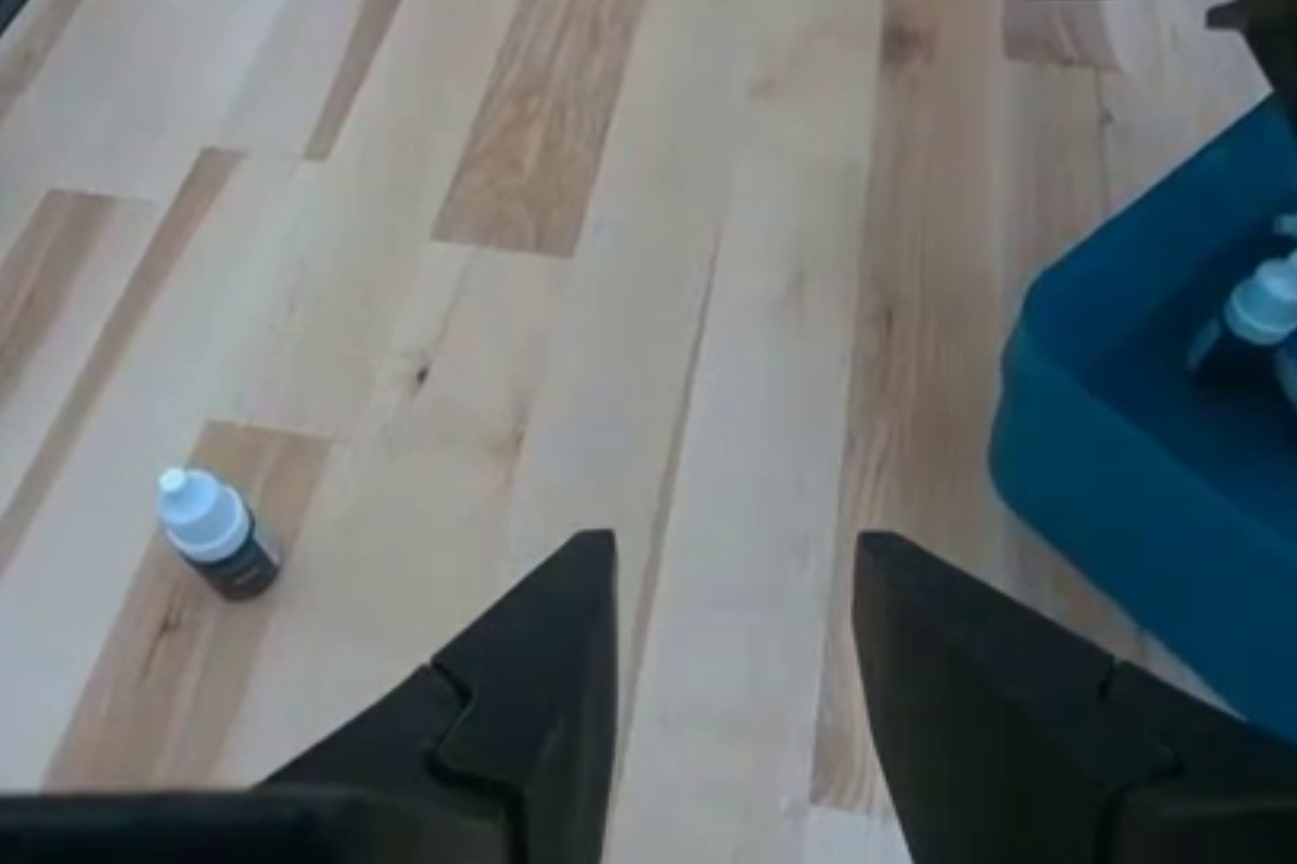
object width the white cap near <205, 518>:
20 mm
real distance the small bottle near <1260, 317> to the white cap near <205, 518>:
265 mm
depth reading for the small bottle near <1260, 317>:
265 mm
